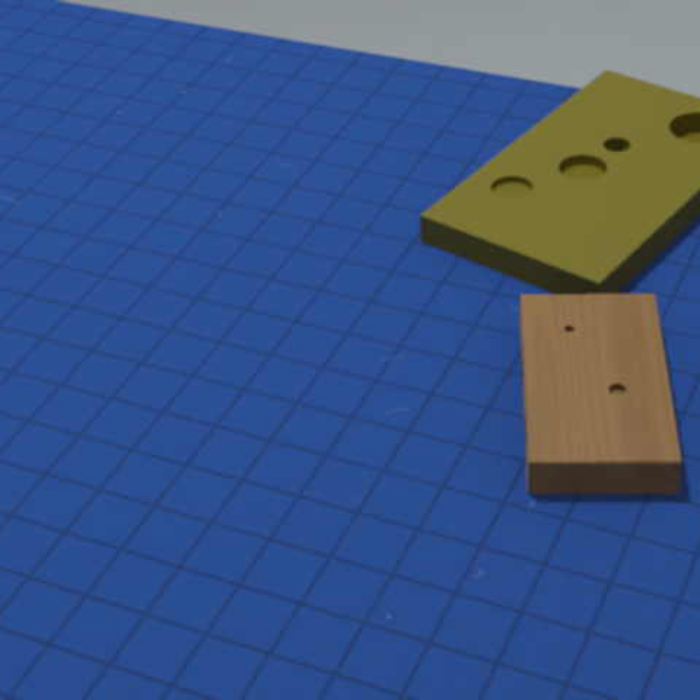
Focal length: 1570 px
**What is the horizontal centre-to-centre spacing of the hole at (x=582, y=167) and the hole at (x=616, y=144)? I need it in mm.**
30 mm

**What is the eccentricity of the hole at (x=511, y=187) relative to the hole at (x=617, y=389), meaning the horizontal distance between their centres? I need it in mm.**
170 mm

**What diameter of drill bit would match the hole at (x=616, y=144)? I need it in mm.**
15 mm

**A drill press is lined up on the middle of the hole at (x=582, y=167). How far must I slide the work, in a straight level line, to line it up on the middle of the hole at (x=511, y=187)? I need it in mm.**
42 mm

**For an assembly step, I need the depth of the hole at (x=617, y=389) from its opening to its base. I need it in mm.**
3 mm

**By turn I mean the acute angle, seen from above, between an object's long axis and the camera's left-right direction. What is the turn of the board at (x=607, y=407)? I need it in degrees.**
87°

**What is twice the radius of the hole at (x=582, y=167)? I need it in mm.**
25 mm

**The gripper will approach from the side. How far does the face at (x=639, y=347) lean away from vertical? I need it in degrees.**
90°

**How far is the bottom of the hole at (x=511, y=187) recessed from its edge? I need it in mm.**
4 mm

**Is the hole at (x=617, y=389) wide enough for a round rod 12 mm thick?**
No

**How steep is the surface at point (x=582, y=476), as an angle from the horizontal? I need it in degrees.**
90°

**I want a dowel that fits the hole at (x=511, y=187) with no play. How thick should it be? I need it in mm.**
22 mm

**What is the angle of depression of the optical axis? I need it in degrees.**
38°

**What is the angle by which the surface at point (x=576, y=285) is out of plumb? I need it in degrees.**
0°

